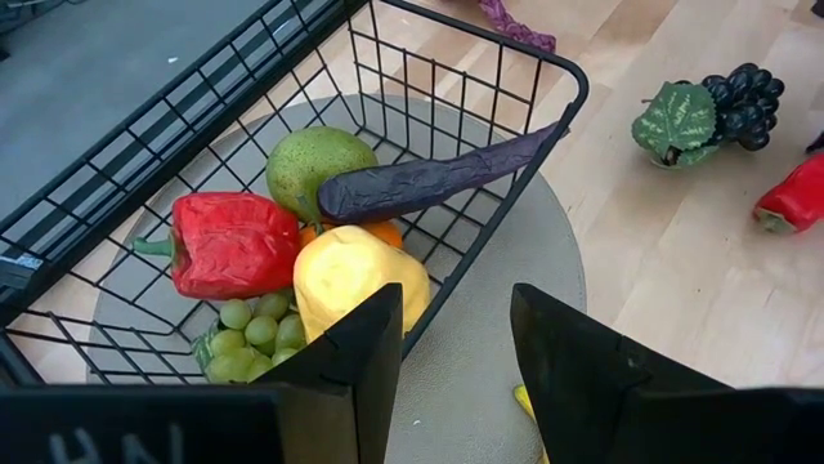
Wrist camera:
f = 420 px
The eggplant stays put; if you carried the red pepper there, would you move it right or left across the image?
right

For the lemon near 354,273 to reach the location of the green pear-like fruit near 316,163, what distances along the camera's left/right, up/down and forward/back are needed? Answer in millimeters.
39 to the left, 69 up, 86 forward

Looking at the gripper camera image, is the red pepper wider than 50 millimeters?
Yes

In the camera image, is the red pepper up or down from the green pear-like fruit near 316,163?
down

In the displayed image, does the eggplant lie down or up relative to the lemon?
up

